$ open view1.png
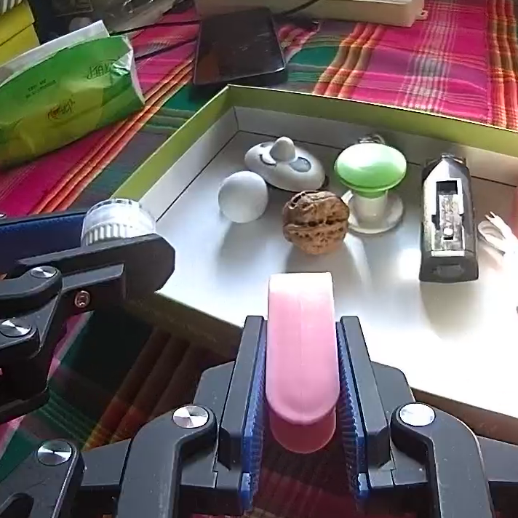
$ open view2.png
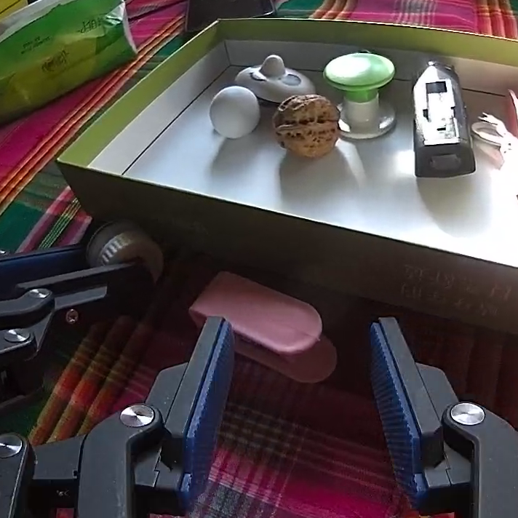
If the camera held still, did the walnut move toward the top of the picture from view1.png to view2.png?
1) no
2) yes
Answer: 2) yes
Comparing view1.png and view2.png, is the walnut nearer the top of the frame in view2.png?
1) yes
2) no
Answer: 1) yes
